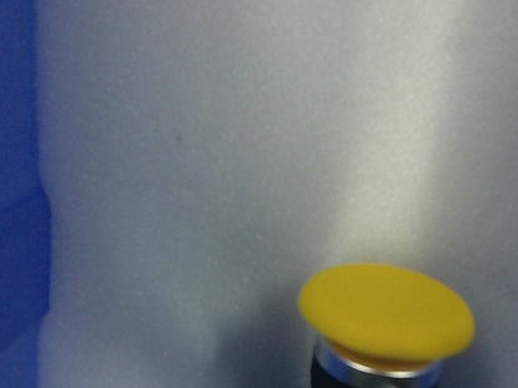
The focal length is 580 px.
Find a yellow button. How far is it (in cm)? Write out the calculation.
Position in the image: (390, 314)
Opposite edges: (299, 300), (474, 329)
Span in pixels = √((474 − 299)² + (329 − 300)²) = 177 px
Real span ≈ 4.0 cm
Distance from the camera = focal length × real span ÷ span in pixels = 580 × 4.0 ÷ 177 = 13.1 cm
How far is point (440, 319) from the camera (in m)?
0.127
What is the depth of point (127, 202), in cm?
14.7
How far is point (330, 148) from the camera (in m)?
0.143
